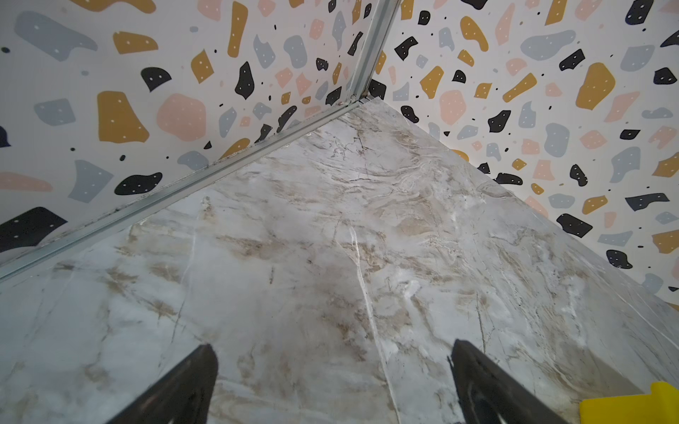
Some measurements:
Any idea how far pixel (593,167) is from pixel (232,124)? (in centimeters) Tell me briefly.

The 3D distance between pixel (593,167) and pixel (232,124) comes to 61.3 cm.

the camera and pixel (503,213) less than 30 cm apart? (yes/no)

No

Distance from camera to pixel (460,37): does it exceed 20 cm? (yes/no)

Yes

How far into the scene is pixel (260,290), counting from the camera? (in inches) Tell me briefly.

Pixel (260,290) has a depth from the camera of 8.7 in.

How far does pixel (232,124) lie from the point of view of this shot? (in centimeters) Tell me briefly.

From the lens, pixel (232,124) is about 33.1 cm away.

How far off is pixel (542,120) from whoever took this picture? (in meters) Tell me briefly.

The camera sees pixel (542,120) at a depth of 0.429 m.

